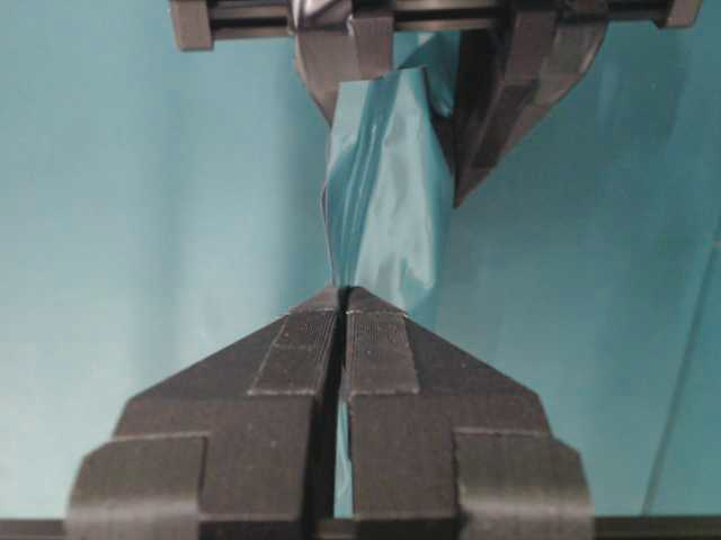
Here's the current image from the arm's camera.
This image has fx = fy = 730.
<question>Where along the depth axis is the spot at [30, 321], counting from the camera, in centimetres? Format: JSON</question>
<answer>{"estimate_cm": 34.2}</answer>
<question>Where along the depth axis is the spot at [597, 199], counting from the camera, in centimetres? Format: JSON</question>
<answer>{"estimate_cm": 31.9}</answer>
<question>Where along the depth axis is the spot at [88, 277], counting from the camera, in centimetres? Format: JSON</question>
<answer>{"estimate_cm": 33.3}</answer>
